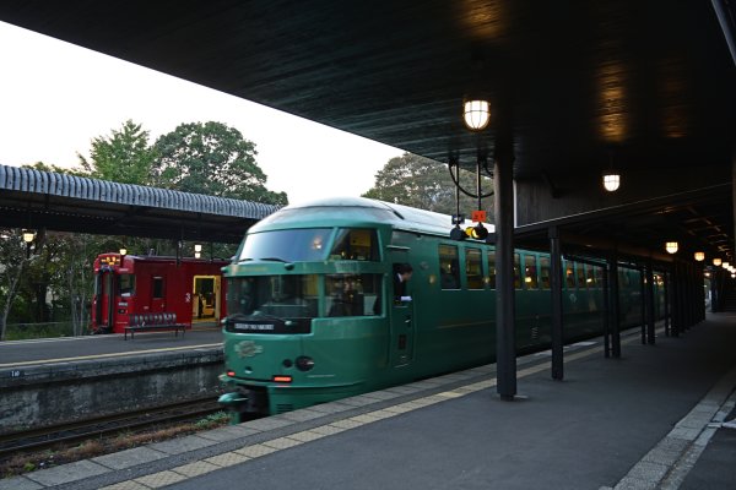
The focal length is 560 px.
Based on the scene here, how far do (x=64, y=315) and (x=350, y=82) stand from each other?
32.1 m

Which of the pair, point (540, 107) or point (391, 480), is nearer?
point (391, 480)

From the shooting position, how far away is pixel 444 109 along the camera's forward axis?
745 centimetres

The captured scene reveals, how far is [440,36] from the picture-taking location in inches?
208

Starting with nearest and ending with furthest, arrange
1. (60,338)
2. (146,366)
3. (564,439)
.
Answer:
1. (564,439)
2. (146,366)
3. (60,338)

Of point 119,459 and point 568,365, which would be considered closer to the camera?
point 119,459

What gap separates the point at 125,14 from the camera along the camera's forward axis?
484 centimetres

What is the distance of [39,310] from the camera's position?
3059 cm

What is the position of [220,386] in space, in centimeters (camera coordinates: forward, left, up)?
(1515, 396, -380)

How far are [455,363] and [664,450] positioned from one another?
5.39 metres

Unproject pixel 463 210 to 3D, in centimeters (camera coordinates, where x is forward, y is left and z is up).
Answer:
(4762, -802, 295)

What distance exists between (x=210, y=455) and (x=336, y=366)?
3098mm

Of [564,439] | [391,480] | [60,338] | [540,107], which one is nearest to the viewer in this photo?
[391,480]

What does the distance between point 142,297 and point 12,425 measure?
34.8 feet

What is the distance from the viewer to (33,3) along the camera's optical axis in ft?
15.1

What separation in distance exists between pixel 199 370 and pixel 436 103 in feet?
34.1

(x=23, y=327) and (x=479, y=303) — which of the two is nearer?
(x=479, y=303)

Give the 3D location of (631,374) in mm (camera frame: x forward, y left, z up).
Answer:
(10586, -4932, -2426)

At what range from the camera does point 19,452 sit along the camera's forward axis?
30.8ft

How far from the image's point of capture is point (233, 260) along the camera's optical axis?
9711mm

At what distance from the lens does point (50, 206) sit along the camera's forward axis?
57.6 feet

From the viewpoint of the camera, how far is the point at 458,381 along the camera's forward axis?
963 cm

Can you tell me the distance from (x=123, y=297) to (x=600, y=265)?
56.4 ft
